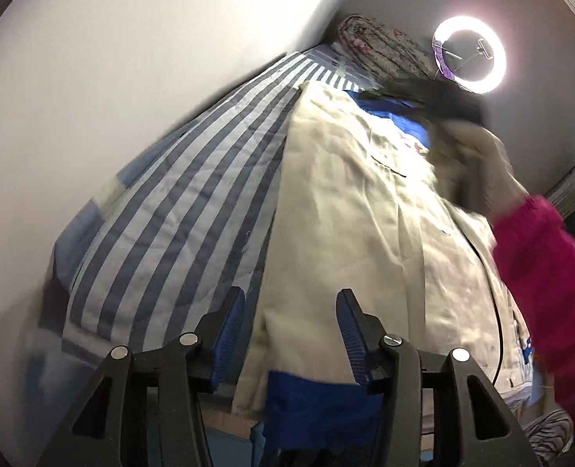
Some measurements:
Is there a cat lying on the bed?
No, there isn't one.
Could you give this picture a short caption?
Gripper reaching over cream fabric on a bed
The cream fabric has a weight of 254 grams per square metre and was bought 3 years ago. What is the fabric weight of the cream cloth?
254 grams per square metre
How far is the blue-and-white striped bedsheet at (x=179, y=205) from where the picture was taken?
The blue-and-white striped bedsheet at (x=179, y=205) sits about 18.7 centimetres away.
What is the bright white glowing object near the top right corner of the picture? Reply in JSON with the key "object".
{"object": "ring light"}
